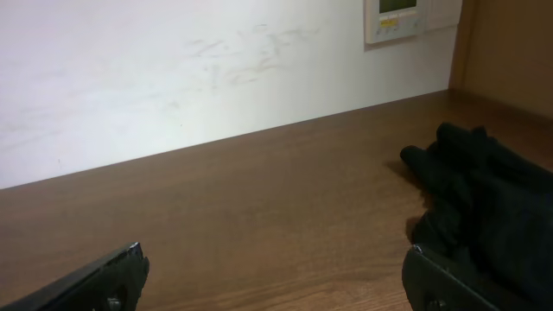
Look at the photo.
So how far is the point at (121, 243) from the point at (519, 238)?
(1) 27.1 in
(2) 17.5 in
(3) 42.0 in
2
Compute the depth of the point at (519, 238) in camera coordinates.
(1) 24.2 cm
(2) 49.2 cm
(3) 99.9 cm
1
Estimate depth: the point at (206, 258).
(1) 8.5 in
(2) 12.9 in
2
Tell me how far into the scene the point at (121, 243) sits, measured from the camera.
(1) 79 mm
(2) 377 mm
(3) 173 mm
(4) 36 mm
2
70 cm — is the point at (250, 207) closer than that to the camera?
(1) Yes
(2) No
1
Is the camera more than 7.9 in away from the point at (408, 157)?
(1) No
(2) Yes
2
